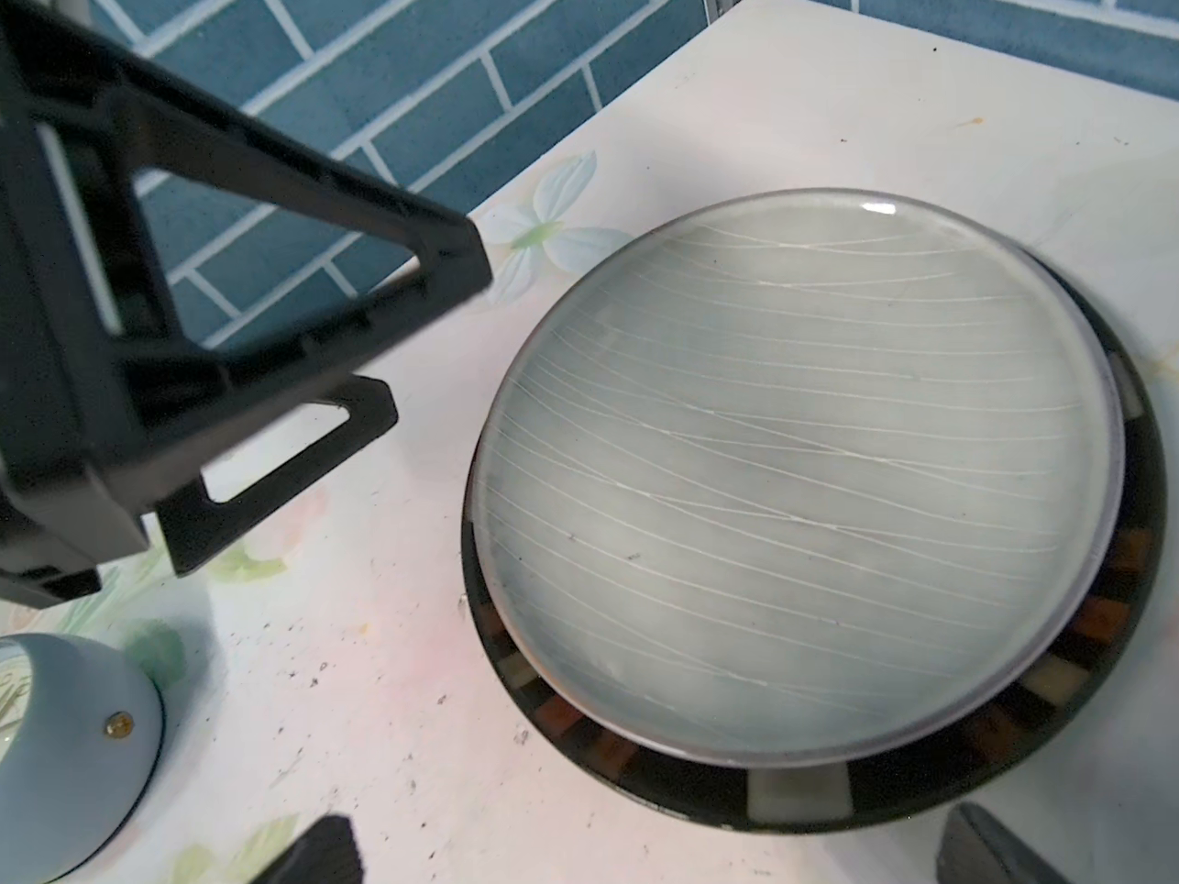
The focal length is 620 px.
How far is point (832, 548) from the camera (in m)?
0.195
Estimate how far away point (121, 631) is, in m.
0.300
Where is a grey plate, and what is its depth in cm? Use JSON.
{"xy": [792, 474], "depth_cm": 21.1}
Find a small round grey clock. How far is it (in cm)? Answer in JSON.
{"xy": [11, 770], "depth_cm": 21.2}
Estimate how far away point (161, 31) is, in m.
0.301
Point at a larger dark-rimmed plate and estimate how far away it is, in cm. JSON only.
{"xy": [792, 793], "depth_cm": 16.1}
